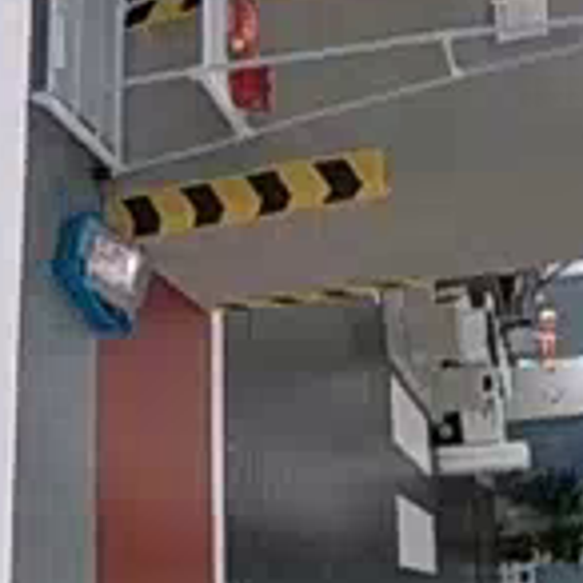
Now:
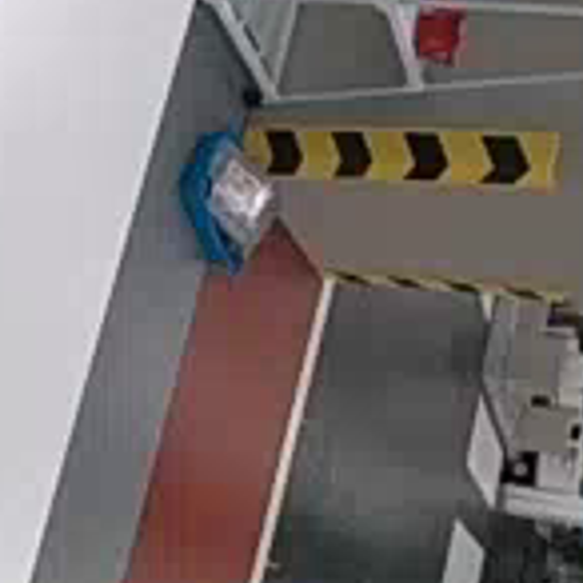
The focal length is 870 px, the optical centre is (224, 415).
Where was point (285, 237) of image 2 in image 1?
[165, 287]
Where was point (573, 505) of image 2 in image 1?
[503, 451]
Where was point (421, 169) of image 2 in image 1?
[269, 204]
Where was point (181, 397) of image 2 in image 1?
[105, 460]
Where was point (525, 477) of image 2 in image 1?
[452, 437]
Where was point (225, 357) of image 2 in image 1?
[137, 411]
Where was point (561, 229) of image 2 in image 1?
[406, 227]
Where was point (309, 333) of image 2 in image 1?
[210, 366]
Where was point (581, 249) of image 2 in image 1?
[428, 239]
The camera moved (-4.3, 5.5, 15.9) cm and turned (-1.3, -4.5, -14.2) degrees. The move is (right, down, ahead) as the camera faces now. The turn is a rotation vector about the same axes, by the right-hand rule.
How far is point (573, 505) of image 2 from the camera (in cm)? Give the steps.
Match in image 1: (503, 451)
Lens distortion: small
With the camera's turn undone = (503, 451) rotated by (1.3, 4.5, 14.2) degrees = (564, 510)
Parallax in x = 564 - 573 = -9 px, too small to triangulate
Depth by eye ≈ 838.9 cm
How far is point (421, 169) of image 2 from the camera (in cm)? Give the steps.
Match in image 1: (269, 204)
Lens distortion: small
With the camera's turn undone = (269, 204) rotated by (1.3, 4.5, 14.2) degrees = (392, 207)
Parallax in y = 207 - 169 = 38 px
Pixels from centre = 207 - 415 = -208 px
Depth = (focal length × move down - pixels from centre × move ahead) / parallax = (870 × 5.5 - (-208) × 15.9) / 38 = (4785 - (-3307.2)) / 38 = 8092.2 / 38 = 213.0 cm
